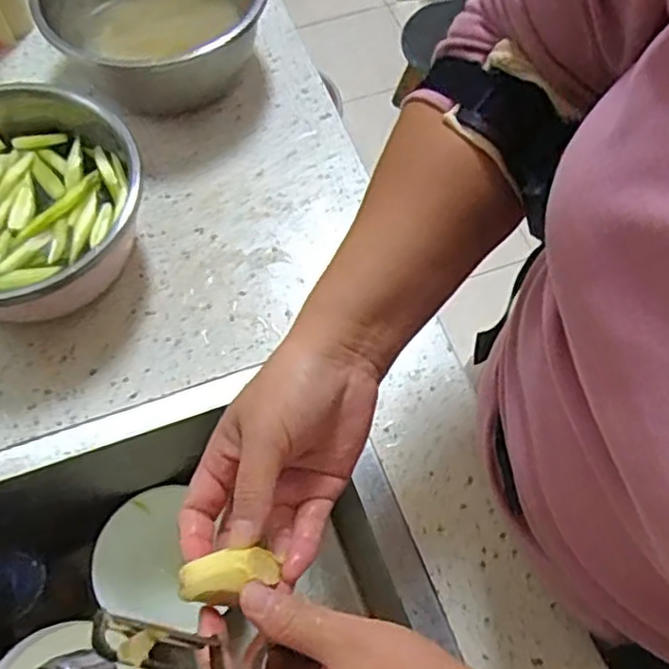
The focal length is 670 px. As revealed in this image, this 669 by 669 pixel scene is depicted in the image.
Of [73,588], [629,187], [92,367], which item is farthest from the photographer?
[73,588]

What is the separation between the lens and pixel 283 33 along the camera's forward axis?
736 millimetres

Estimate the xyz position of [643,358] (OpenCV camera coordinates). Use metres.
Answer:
(0.106, 0.010, 0.231)

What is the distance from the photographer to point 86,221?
566 mm

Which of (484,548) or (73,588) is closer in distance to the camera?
(484,548)

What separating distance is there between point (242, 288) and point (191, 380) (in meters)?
0.095

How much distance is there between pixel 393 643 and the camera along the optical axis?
27.2cm

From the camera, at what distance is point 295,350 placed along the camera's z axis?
0.336m

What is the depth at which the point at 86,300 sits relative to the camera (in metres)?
0.580

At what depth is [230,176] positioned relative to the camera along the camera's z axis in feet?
2.150

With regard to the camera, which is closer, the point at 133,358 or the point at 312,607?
the point at 312,607

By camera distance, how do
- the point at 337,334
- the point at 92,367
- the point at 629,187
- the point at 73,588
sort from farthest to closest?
the point at 73,588, the point at 92,367, the point at 337,334, the point at 629,187

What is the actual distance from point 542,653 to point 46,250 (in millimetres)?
492

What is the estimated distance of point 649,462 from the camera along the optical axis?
231 mm

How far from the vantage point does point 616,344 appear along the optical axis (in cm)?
24.1

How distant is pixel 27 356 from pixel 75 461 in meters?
0.104

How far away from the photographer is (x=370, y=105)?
181.7 centimetres

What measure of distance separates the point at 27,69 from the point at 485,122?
1.900ft

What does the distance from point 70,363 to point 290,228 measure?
0.226 metres

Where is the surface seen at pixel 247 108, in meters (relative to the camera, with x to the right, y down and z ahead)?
(-0.088, -0.220, 0.702)

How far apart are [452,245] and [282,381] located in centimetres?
11.6

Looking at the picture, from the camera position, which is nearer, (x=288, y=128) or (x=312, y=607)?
(x=312, y=607)

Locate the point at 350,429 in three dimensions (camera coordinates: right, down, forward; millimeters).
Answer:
(7, 51, 339)
